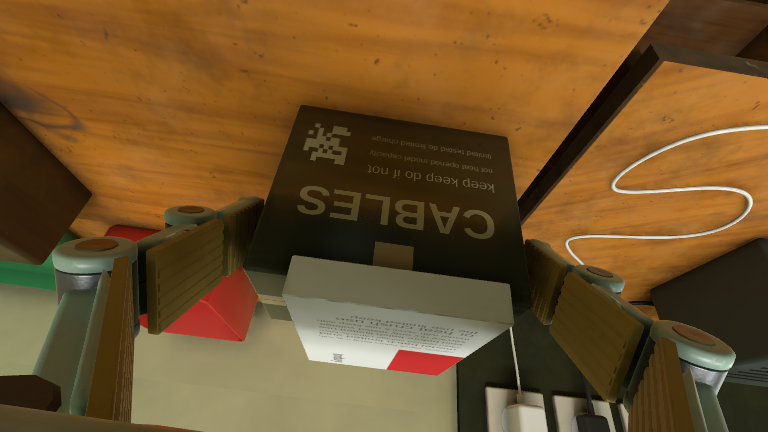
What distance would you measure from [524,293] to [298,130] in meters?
0.146

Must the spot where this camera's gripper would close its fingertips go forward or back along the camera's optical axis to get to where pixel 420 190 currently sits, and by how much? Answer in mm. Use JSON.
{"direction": "back", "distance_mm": 19}

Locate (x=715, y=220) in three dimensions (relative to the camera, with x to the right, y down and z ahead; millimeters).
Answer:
(323, 4, 332)

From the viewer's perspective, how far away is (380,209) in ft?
0.559

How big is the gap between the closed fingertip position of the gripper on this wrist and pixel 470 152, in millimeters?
73

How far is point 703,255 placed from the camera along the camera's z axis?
1.265 ft

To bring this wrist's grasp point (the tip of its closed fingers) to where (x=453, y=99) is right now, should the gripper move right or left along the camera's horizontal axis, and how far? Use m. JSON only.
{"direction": "right", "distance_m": 0.035}

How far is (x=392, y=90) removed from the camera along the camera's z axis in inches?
7.60

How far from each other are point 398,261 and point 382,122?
0.092 meters

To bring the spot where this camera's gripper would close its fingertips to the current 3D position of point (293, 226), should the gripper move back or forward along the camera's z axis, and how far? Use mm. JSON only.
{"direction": "back", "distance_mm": 40}

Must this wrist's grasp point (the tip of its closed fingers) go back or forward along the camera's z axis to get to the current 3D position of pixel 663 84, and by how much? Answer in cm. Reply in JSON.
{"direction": "forward", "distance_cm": 2.3}

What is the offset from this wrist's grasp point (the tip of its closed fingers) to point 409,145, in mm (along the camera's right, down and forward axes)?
(10, -60, -2)

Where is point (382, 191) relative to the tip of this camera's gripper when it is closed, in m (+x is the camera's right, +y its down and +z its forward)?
(-0.005, -0.031, -0.022)

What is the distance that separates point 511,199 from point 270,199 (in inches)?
4.94

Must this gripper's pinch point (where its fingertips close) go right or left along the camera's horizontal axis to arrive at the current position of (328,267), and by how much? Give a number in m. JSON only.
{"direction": "left", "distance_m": 0.025}

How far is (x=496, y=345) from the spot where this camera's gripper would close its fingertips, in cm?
41.7

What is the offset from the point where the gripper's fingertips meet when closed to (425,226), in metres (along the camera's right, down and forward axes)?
(0.016, -0.014, -0.031)

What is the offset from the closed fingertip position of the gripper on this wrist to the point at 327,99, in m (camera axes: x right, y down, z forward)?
(-0.038, -0.088, 0.003)

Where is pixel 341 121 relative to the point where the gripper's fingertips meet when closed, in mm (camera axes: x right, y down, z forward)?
(-30, -75, 3)

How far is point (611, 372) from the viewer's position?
0.122 meters
